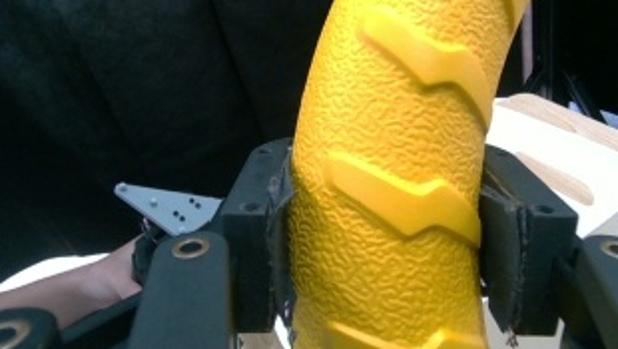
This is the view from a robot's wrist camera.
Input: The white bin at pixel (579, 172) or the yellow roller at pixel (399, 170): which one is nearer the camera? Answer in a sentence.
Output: The white bin at pixel (579, 172) and the yellow roller at pixel (399, 170) differ in depth, and the closer of them is the yellow roller.
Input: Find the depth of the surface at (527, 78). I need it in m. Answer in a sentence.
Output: In this image, the depth of the surface at (527, 78) is roughly 1.504 m.
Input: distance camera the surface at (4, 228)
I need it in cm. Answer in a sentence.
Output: The camera sees the surface at (4, 228) at a depth of 136.9 cm.
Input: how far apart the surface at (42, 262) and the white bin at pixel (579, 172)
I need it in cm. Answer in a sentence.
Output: The surface at (42, 262) and the white bin at pixel (579, 172) are 158.3 cm apart.
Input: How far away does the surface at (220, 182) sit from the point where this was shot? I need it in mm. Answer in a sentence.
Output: The surface at (220, 182) appears at a camera distance of 1468 mm.
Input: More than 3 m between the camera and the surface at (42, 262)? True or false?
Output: False.
